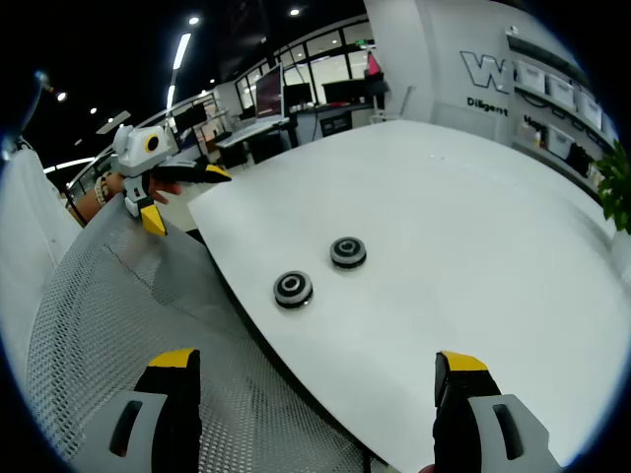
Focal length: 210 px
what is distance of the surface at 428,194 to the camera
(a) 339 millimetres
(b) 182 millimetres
a
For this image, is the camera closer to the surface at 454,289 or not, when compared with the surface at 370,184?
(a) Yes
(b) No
a
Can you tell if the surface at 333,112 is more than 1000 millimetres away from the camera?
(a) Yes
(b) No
a
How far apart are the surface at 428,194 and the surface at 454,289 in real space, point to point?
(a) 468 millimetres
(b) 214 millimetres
b
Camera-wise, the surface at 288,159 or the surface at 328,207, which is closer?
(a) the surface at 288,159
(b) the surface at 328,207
b
